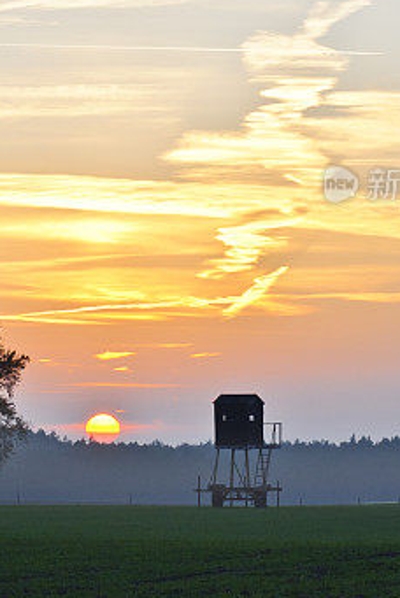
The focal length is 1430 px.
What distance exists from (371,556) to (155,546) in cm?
1006

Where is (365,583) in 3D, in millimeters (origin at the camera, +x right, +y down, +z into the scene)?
(5726, 9833, 51031)

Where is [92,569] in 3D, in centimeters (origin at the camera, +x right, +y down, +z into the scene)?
(-406, 1008, 5441)

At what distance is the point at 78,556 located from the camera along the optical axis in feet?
190

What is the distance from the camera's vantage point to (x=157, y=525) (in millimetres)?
80864

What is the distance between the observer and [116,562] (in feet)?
185

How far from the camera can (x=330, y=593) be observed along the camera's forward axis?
160 feet

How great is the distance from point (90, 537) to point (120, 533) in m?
3.70

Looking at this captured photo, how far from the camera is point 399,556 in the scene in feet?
190

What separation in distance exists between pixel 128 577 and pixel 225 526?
89.9 ft

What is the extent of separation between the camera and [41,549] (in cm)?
6088

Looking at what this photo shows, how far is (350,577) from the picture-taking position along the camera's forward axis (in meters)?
52.2

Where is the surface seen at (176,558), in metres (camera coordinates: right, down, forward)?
(-0.97, 10.31, 58.03)

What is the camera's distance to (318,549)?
60.8 meters

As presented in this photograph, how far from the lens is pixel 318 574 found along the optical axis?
53.2 metres
